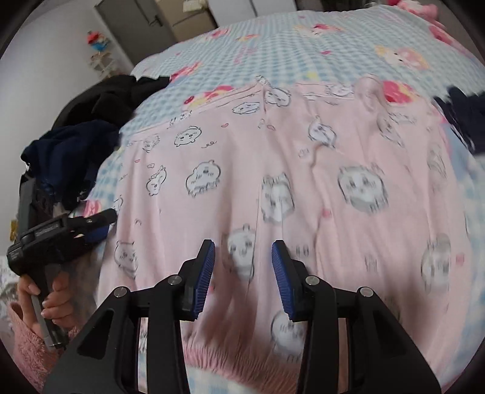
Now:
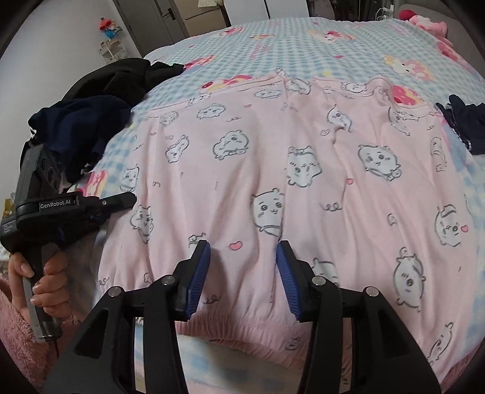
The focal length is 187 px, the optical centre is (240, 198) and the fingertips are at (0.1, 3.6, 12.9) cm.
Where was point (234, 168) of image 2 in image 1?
[205, 206]
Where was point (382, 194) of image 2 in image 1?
[361, 229]
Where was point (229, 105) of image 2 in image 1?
[205, 126]
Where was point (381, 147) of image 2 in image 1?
[366, 166]
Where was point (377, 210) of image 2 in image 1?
[354, 250]
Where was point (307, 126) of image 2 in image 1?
[284, 147]
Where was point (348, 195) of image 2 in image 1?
[322, 233]
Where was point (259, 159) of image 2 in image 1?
[231, 192]
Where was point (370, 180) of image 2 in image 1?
[350, 212]
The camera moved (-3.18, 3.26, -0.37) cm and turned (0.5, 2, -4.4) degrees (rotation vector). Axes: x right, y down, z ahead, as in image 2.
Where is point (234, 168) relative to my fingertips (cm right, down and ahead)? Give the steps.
Same point in image 1: (205, 206)
Lens distortion: small
With the camera's turn undone = (205, 206) rotated by (-0.5, -2, 4.4) degrees = (198, 205)
Disparity in y = 205 - 168 = 37 px
Pixels from centre = 205 - 198 = 7 px
Depth = (focal length × move down - pixels from centre × move ahead) / disparity = (187 × 3.26 - 7 × (-0.37)) / 37 = (609.62 - (-2.59)) / 37 = 612.21 / 37 = 16.5 cm
Right of the camera = (x - centre x) × depth / focal length = (234 - 240) × 16.5 / 187 = -0.5 cm
Down from the camera = (y - centre y) × depth / focal length = (168 - 198) × 16.5 / 187 = -2.6 cm
Offset = (right, down, depth) - fingertips = (-0.5, -2.6, 16.5) - (0.1, 3.6, 12.9) = (-0.6, -6.2, 3.6) cm
Would closing now pinch that exact spot? no
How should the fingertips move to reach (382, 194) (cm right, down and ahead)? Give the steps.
Same point in image 1: (361, 229)
Lens distortion: too large to triangulate
Depth ≈ 11.5 cm
Right of the camera ≈ 11.0 cm
Down from the camera ≈ -0.3 cm
Offset = (right, down, depth) - fingertips = (11.0, -0.3, 11.5) - (0.1, 3.6, 12.9) = (10.9, -3.9, -1.4) cm
Would closing now pinch that exact spot? no
